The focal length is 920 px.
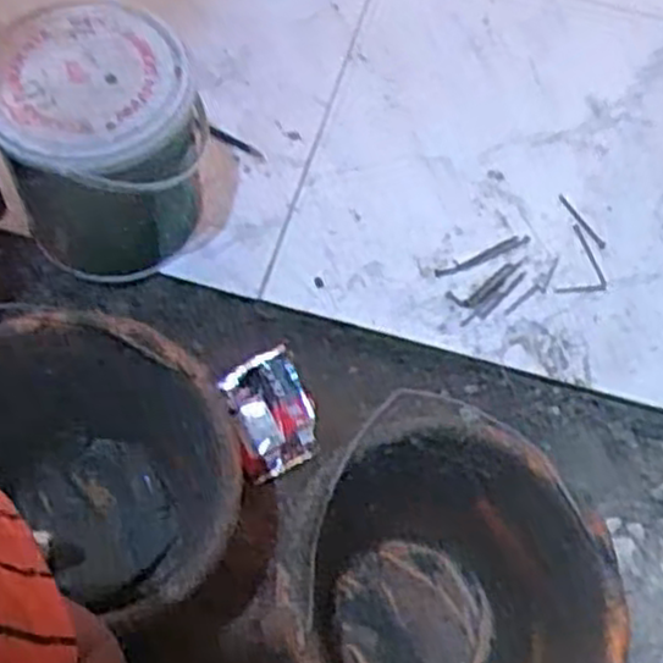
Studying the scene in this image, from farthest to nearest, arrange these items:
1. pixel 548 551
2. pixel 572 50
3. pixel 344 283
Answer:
pixel 572 50 > pixel 344 283 > pixel 548 551

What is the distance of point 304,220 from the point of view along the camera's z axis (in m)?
0.953

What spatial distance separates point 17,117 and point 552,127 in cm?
56.7

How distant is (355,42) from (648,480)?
57.0 cm

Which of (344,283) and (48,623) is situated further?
(344,283)

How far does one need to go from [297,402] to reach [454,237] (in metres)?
0.239

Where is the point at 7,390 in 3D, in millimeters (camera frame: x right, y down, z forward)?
(-275, 50, 778)

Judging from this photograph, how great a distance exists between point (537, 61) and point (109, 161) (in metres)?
0.559

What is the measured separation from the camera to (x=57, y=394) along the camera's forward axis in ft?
2.589

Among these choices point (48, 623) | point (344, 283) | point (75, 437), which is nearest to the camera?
point (48, 623)

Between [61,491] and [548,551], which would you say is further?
[61,491]

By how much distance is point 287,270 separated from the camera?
92.1cm

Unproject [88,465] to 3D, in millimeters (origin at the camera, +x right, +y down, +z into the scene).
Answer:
(-222, 122, 834)

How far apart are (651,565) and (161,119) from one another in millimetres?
582

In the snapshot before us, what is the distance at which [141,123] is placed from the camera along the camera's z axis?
0.739m

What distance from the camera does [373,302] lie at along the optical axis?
90.7 cm

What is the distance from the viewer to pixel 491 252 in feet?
3.099

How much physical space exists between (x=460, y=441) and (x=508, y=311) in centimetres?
25.2

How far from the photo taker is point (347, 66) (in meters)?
1.032

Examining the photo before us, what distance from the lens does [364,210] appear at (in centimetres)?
94.6

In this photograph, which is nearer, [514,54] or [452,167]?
[452,167]

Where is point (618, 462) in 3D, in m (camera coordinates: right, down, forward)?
(0.272, 0.124, 0.874)

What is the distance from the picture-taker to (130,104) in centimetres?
75.3
